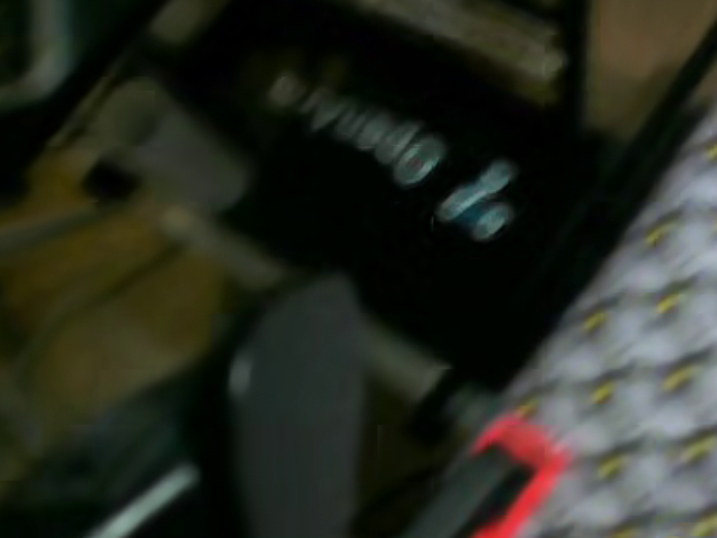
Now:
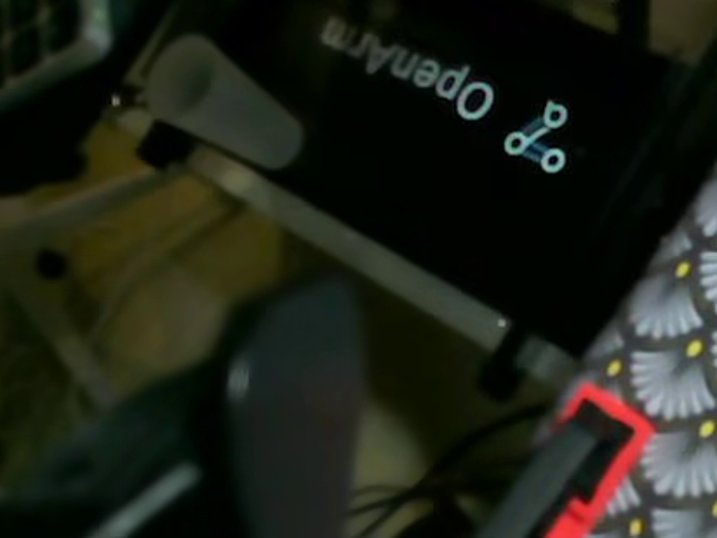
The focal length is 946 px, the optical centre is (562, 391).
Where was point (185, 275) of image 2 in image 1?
[118, 311]
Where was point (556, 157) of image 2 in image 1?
[488, 224]
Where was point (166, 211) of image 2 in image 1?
[101, 248]
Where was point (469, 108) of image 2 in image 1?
[406, 173]
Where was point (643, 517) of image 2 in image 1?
out of view
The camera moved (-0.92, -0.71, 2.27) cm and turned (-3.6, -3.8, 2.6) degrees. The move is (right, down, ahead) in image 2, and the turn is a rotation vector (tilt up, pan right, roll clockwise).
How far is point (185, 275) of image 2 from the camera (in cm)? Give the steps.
In image 1: (118, 311)
Lens distortion: small
Corrected for the turn = (118, 311) rotated by (3.6, 3.8, -2.6) degrees = (185, 272)
Shift in y = 272 - 275 = -3 px, too small to triangulate
Depth by eye ~ 152.9 cm
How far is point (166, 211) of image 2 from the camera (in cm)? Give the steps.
In image 1: (101, 248)
Lens distortion: small
Corrected for the turn = (101, 248) rotated by (3.6, 3.8, -2.6) degrees = (165, 211)
Shift in x = 165 - 166 = -1 px, too small to triangulate
Depth by eye ~ 158.2 cm
